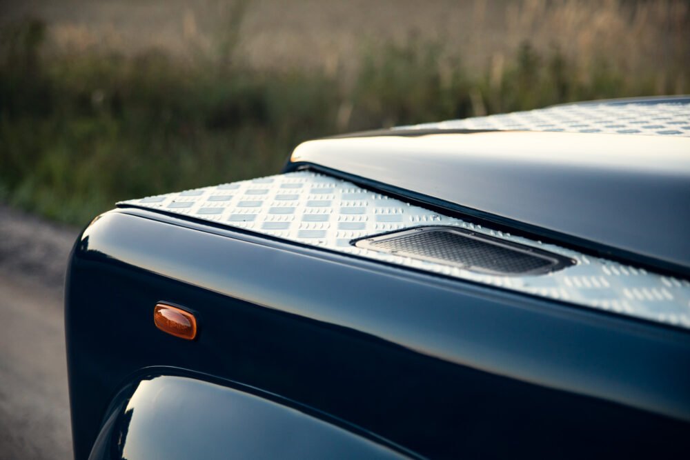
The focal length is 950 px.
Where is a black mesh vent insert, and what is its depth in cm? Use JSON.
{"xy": [467, 251], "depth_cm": 108.6}
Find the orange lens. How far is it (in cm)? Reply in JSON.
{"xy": [175, 321], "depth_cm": 114.4}
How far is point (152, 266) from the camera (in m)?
1.171
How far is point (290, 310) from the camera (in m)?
1.061
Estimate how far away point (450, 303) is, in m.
0.985
